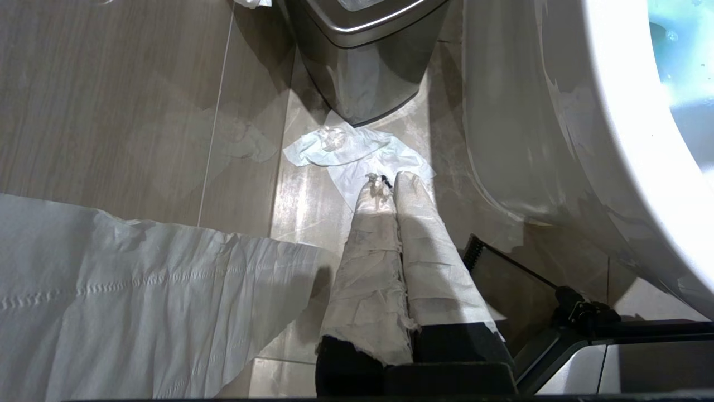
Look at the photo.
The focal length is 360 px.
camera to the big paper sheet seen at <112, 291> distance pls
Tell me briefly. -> The big paper sheet seen at <112, 291> is at a depth of 126 mm.
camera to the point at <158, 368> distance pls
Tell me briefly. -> The point at <158, 368> is at a depth of 162 mm.
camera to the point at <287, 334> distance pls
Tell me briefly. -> The point at <287, 334> is at a depth of 670 mm.
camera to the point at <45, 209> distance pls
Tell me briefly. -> The point at <45, 209> is at a depth of 95 mm.
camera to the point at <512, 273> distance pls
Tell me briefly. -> The point at <512, 273> is at a depth of 658 mm.
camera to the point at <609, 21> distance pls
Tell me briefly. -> The point at <609, 21> is at a depth of 252 mm.
